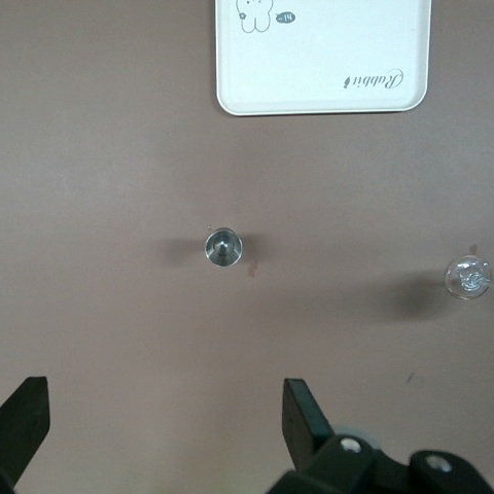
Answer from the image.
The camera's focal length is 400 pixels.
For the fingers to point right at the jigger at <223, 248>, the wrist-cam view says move up.
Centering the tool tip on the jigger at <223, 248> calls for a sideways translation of 5.3 centimetres to the right.
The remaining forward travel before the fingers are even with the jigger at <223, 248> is 35.7 centimetres.
